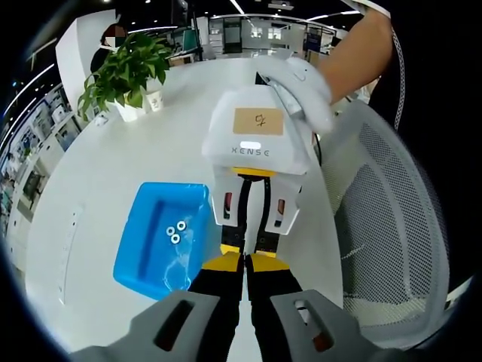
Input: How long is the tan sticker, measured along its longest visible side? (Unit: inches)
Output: 1.2 inches
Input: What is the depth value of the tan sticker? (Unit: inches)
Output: 3.9 inches
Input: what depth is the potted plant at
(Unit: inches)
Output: 13.8 inches
